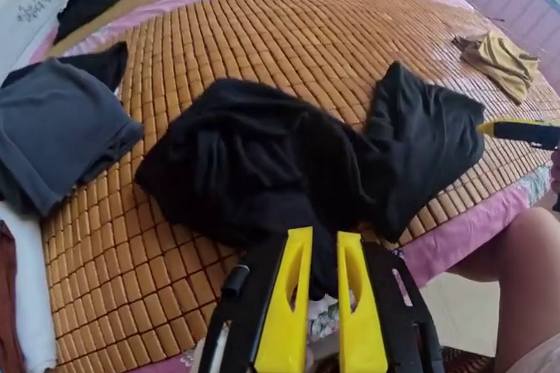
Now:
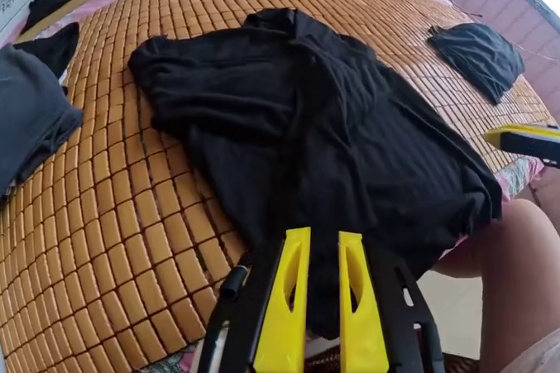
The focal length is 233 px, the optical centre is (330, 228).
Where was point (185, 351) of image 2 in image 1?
hidden
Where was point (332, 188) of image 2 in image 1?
[365, 196]
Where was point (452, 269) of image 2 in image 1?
[474, 273]
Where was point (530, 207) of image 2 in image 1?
[544, 213]
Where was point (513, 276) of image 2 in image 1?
[525, 278]
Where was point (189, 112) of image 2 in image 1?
[243, 129]
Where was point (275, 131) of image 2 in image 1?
[316, 147]
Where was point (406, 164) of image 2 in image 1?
[428, 175]
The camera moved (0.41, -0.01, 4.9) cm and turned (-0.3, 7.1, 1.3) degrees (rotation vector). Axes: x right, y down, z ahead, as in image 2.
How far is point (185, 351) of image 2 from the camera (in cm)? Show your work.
In image 1: hidden, so can't triangulate
Depth by eye: about 17.2 cm
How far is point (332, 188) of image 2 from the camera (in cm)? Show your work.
In image 1: (365, 196)
Lens distortion: small
Without the rotation = (365, 196) rotated by (0.3, -7.1, -1.3) degrees = (335, 195)
Parallax in y = 195 - 188 = 7 px, too small to triangulate
Depth by eye: about 24.4 cm
